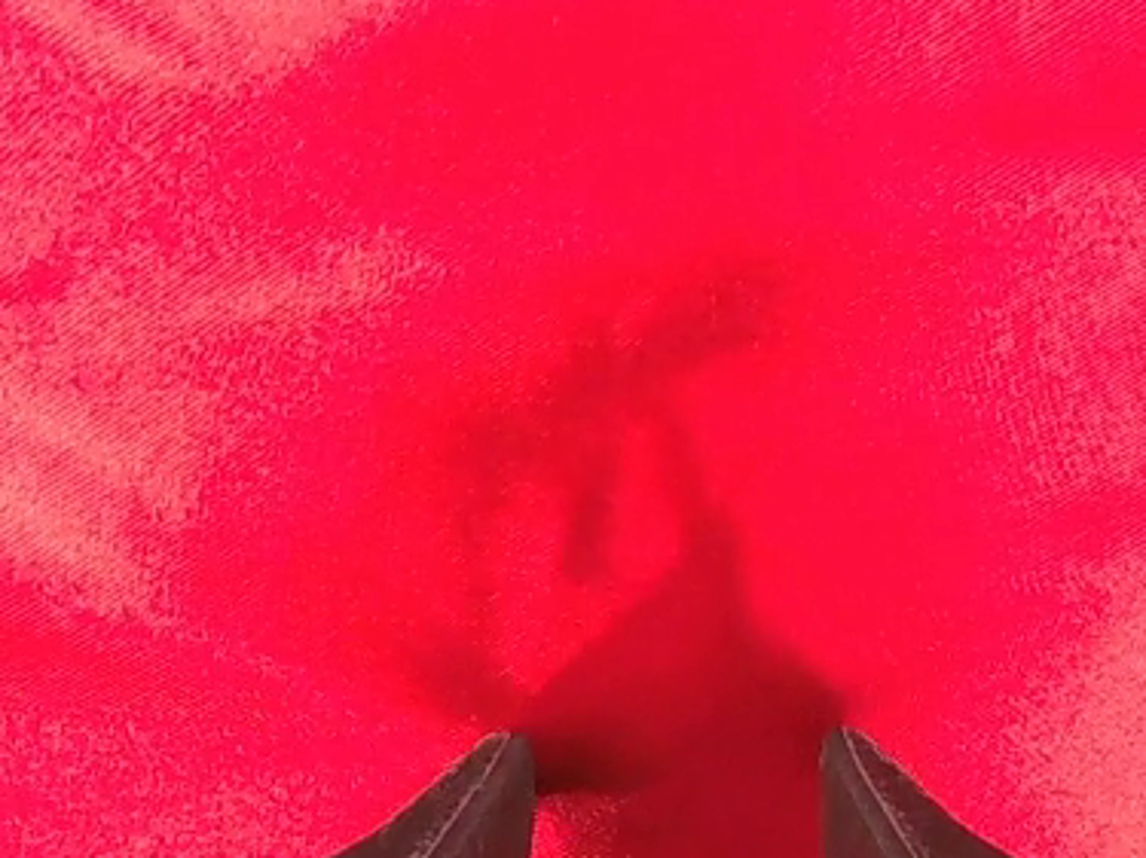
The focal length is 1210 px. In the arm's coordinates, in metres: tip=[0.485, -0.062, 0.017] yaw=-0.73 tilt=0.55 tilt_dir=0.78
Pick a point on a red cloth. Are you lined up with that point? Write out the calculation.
Red cloth: at (322, 319)
Going straight down, the gripper lands at: (674, 756)
Gap right in the image ~ -0.039 m
Gap up in the image ~ 0.054 m
Image right, in the arm's axes = (cos(yaw), sin(yaw)) = (cos(-0.73), sin(-0.73)) = (0.745, -0.667)
Image up, in the arm's axes = (-sin(yaw), cos(yaw)) = (0.667, 0.745)
Move = gap right * image right + gap up * image up = -0.039 * (0.745, -0.667) + 0.054 * (0.667, 0.745) = (0.007, 0.066) m
New position = tip + move = (0.485, -0.062) + (0.007, 0.066) = (0.492, 0.004) m
Length of the move = sqrt(0.007**2 + 0.066**2) = 0.066 m
Lined up (within 0.02 m)? 0.066 >= 0.02, so no
